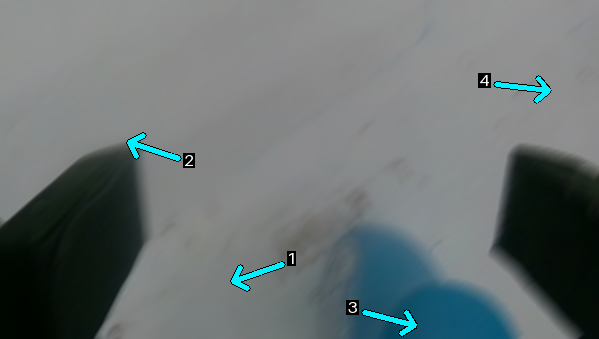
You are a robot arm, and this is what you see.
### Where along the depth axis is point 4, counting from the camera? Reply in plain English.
Point 4 sits about 0.299 metres away.

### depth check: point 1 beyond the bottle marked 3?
Yep.

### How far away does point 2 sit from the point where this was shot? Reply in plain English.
Depth: 0.290 metres.

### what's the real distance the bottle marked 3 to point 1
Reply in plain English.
It's about 0.171 metres.

